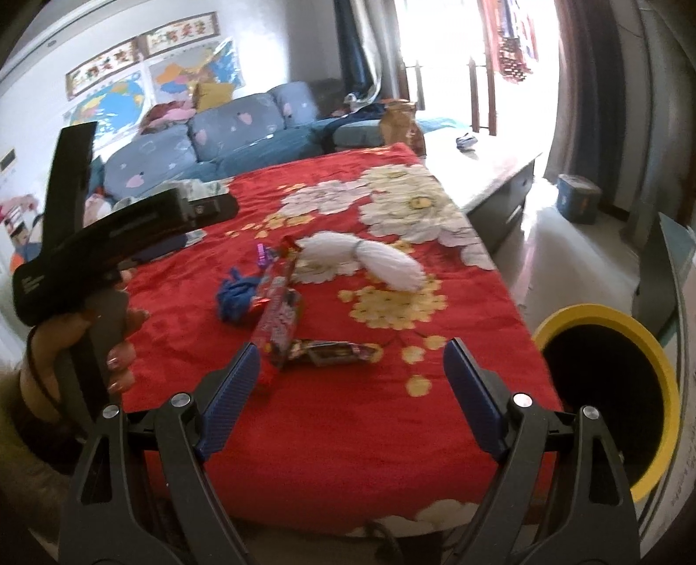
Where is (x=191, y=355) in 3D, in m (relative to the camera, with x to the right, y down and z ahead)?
(-0.156, 0.073, 0.230)

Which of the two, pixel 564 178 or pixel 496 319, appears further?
pixel 564 178

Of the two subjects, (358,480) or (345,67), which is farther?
(345,67)

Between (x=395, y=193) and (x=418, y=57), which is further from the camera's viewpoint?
(x=418, y=57)

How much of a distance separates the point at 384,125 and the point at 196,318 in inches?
41.39

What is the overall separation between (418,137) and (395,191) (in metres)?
0.775

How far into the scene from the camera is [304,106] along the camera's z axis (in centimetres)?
248.1

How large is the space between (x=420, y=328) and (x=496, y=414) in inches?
6.04

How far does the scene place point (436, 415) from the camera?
0.158 m

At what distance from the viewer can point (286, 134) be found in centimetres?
208.3

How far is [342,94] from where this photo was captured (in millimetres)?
2498

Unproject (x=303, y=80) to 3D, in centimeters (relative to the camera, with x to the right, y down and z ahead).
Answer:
(-54.8, -246.8, 260.4)

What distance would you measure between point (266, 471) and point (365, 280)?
7.88 inches

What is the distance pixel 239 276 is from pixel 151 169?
2.432m

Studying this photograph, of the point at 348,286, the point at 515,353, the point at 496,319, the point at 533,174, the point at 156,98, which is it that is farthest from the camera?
the point at 156,98

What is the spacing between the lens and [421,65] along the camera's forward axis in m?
1.989

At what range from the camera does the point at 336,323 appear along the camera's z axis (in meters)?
0.239

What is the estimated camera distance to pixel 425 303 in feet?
0.787

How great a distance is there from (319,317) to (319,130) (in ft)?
7.495

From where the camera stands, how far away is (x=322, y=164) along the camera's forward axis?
641mm

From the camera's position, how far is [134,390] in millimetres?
199

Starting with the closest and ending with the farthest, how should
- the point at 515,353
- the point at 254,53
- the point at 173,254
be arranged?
the point at 515,353
the point at 173,254
the point at 254,53

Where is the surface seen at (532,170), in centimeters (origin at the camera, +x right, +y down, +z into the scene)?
(103.3, -61.9, 115.9)
